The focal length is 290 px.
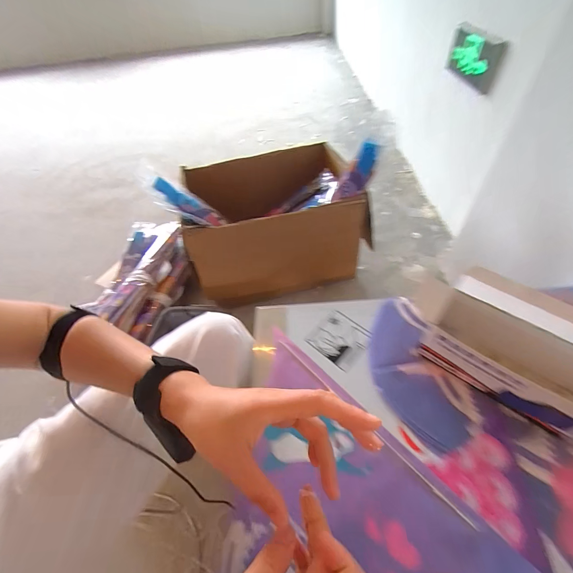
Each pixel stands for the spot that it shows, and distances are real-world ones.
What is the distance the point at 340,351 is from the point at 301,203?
2.403 ft

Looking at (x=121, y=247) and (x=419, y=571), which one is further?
(x=121, y=247)

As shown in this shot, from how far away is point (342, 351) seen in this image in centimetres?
52.4

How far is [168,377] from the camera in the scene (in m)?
0.267

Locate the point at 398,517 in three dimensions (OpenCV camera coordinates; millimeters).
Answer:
(143, 294, 368)

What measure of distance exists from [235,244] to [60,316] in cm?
63.7

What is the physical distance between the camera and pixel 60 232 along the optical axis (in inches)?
73.43

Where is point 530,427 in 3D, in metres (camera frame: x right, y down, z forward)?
(0.352, 0.204, 0.417)

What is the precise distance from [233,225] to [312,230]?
247 millimetres

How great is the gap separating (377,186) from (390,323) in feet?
4.223

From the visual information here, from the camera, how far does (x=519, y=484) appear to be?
0.377 metres

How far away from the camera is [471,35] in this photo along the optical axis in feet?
3.426

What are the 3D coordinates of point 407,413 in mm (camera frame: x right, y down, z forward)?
(187, 196, 445)

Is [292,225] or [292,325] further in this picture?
[292,225]

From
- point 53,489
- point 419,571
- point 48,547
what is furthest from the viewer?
point 53,489

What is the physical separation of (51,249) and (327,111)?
7.088ft

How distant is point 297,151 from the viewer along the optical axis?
1199 millimetres

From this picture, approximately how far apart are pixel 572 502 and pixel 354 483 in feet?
0.867

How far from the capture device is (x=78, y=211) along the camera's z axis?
1911 mm

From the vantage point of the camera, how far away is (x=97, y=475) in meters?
0.479

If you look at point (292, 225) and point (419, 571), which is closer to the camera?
point (419, 571)

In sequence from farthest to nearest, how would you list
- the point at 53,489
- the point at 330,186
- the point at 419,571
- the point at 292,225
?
the point at 330,186 > the point at 292,225 > the point at 53,489 > the point at 419,571

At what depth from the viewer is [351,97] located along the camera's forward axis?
2.360 metres
